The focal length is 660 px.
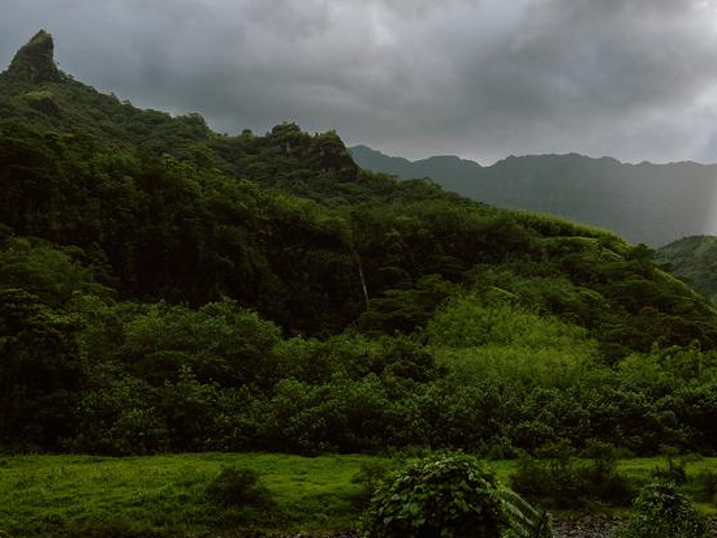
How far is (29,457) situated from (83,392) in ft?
8.84

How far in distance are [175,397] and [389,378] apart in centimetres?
718

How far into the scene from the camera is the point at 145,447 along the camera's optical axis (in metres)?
19.5

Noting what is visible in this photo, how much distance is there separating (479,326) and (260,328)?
13.2m

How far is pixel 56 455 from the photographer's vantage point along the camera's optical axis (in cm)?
1864

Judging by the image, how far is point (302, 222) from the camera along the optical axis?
153 ft

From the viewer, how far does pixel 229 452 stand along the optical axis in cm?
1972

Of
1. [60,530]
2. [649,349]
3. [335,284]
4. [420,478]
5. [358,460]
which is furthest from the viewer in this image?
[335,284]

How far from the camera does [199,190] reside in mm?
42978

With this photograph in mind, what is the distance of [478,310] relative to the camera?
35.5 meters

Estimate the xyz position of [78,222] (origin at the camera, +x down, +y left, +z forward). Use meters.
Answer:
(-2.55, 15.20, 37.28)

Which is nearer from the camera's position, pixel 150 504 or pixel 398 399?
pixel 150 504

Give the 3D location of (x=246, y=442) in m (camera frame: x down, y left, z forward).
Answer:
(5.27, 3.37, 20.20)

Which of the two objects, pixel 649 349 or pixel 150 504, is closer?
pixel 150 504

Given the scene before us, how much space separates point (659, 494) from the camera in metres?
9.58

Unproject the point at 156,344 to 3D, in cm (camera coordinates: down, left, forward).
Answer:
(264, 698, 2347)

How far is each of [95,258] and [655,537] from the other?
31.9m

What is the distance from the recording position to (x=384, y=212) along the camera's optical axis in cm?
5254

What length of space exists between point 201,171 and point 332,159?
25.5m

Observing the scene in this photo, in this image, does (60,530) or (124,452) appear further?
(124,452)

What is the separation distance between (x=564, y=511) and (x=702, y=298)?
120ft

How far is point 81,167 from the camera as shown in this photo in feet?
128

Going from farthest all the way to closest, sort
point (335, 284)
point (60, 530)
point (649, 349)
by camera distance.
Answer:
point (335, 284)
point (649, 349)
point (60, 530)
